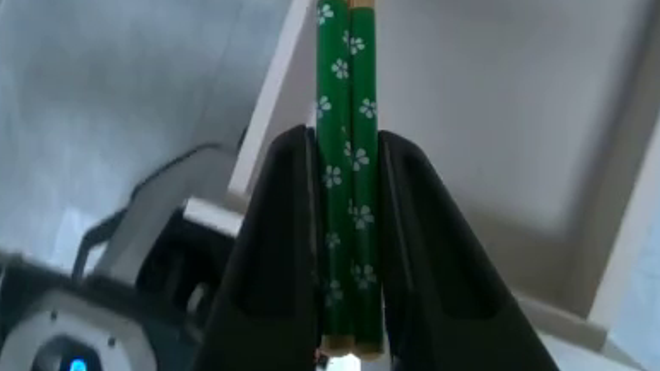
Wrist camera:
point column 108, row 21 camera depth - 1121 mm
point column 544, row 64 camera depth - 605 mm
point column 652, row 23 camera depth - 577 mm
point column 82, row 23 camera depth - 1135 mm
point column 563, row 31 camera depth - 599 mm
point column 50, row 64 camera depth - 1155 mm
